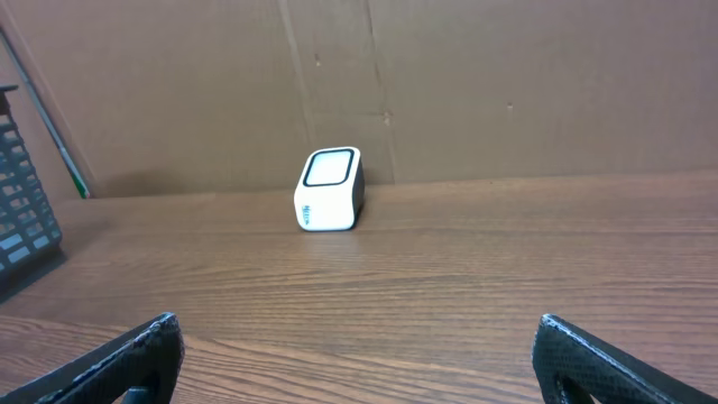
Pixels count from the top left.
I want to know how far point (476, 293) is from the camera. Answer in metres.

Depth: 0.365 metres.

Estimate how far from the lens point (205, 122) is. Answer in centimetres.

About 72.8 centimetres from the camera.

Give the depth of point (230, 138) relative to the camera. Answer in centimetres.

Around 72.6 centimetres.

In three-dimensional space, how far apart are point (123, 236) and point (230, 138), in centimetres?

Close to 26.5 centimetres.

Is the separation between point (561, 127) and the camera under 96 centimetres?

yes

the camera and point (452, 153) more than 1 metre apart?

no

